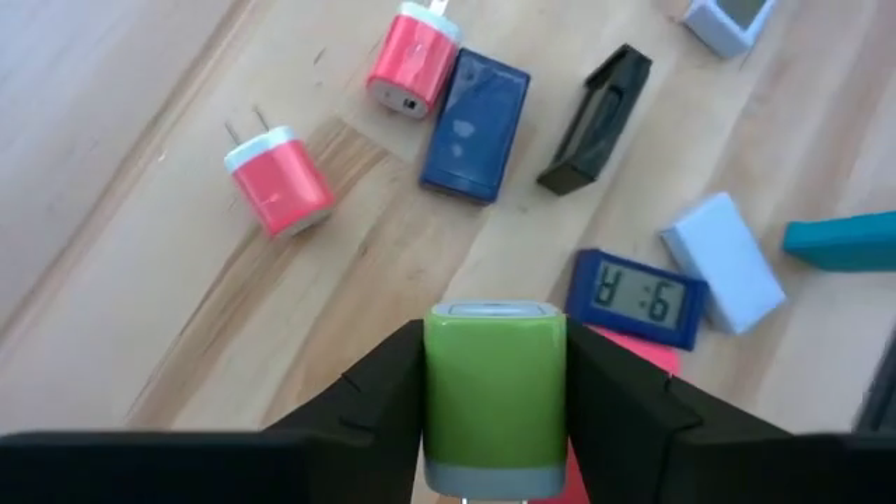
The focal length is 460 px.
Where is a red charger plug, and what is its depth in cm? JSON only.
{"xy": [415, 62], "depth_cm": 17.8}
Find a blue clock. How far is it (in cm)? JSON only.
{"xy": [630, 298], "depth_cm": 20.6}
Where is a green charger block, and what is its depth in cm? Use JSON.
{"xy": [847, 244], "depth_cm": 20.7}
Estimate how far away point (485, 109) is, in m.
0.192
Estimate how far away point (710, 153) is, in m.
0.233
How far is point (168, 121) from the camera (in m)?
0.185
